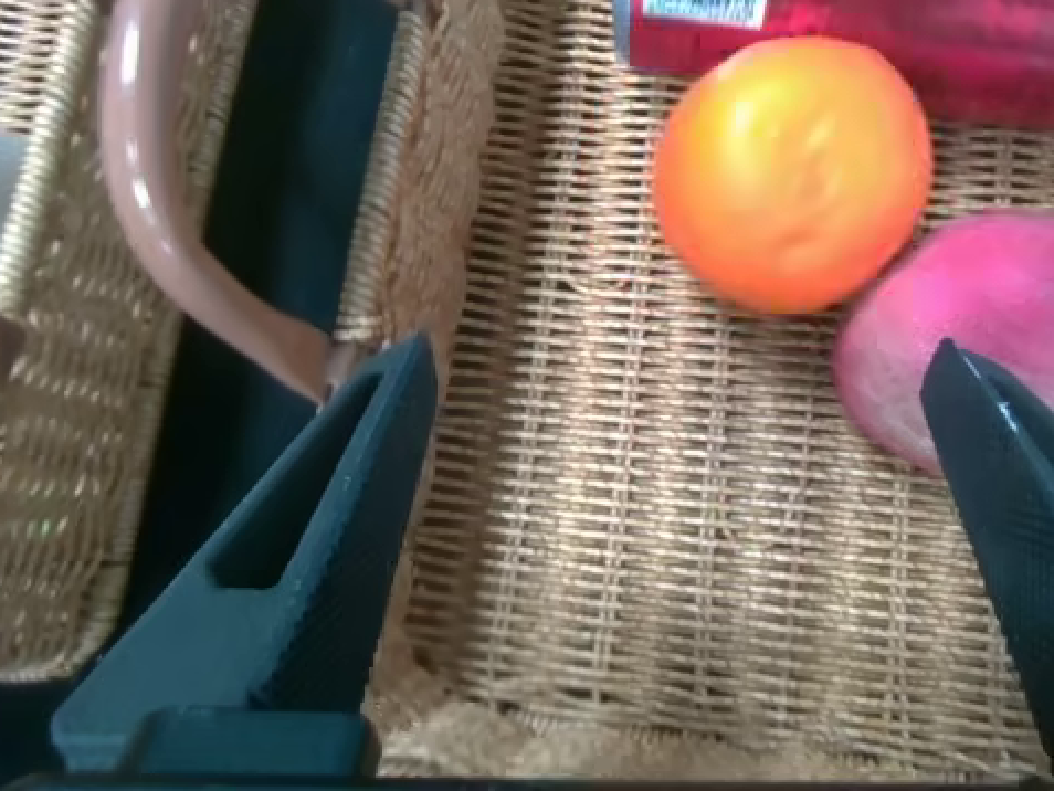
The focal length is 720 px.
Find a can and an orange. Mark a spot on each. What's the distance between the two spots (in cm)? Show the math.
Can: pixel (1035, 62), depth ≈ 20.1 cm
Orange: pixel (794, 157), depth ≈ 17.6 cm
Gap across the image ≈ 8.2 cm
Depth gap = 20.1 − 17.6 = 2.5 cm
Distance = √(gap across the image² + depth gap²) = √(8.2² + 2.5²) = 8.6 cm
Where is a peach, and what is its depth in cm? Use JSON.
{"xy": [1006, 286], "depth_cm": 17.0}
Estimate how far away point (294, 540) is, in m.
0.091
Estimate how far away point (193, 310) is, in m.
0.144
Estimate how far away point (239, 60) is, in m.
0.265
